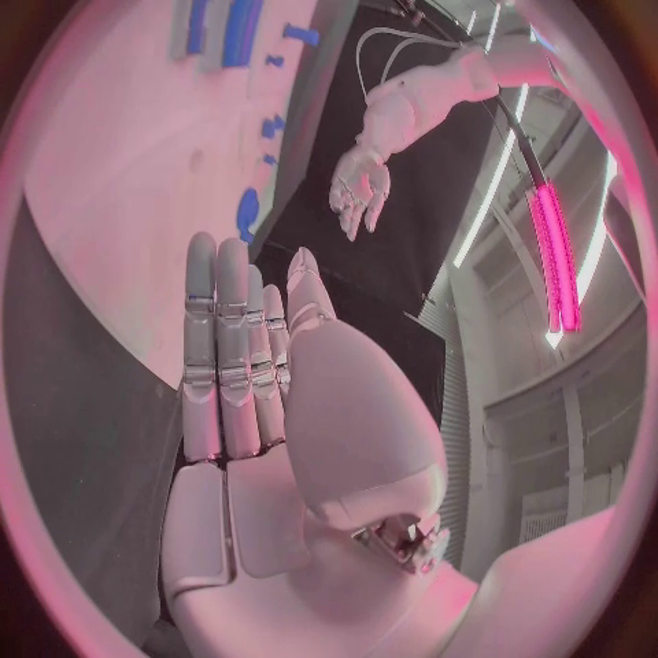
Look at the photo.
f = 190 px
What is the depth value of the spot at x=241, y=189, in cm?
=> Around 22.1 cm.
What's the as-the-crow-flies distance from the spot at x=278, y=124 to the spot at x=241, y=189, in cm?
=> Around 11.4 cm.
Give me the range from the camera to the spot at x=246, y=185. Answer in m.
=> Around 0.227 m.
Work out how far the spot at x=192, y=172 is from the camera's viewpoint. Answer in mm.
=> Around 117 mm.
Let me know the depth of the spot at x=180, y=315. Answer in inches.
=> Around 7.2 in.
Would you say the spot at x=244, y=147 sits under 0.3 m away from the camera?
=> Yes.
